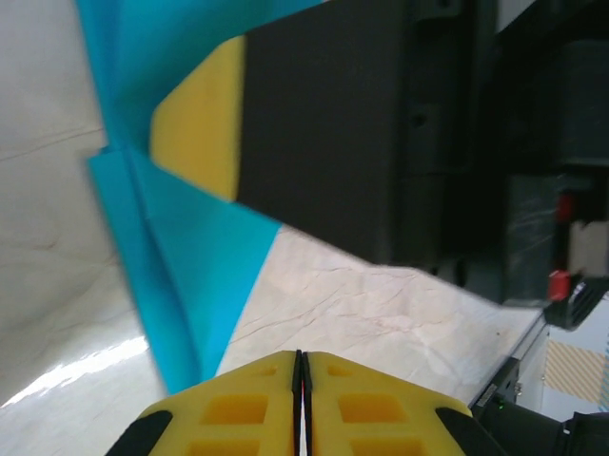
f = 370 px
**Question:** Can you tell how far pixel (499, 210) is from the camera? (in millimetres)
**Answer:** 68 mm

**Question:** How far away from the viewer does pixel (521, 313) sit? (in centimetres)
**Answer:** 47.0 cm

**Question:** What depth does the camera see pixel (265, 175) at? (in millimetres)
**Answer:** 76 mm

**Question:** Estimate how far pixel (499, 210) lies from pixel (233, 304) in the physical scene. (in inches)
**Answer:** 3.8 in

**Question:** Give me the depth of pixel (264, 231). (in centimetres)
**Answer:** 14.3 cm

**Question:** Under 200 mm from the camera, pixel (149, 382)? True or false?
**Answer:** True

